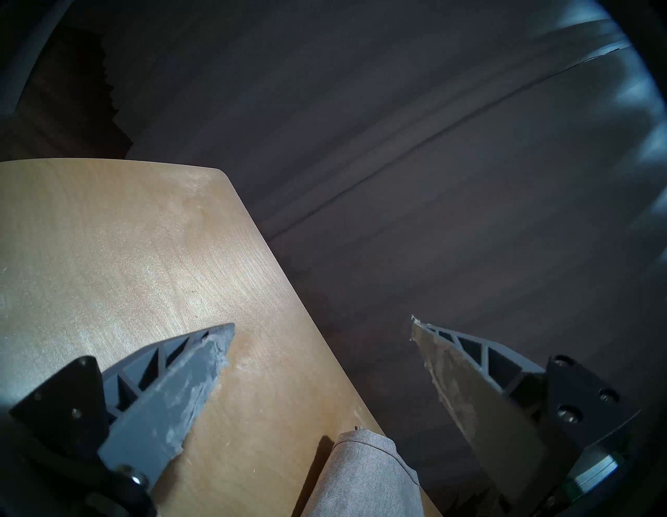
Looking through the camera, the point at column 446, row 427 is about 988 mm away.
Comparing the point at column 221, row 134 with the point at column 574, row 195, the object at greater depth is the point at column 221, row 134.
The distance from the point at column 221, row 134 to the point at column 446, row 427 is 1558 mm.
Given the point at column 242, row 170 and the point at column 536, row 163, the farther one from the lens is the point at column 242, row 170.
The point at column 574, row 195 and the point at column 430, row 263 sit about 552 mm from each other.
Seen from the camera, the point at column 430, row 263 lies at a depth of 884 mm.
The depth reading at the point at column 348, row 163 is 890 mm.
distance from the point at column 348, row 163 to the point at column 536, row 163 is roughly 635 mm
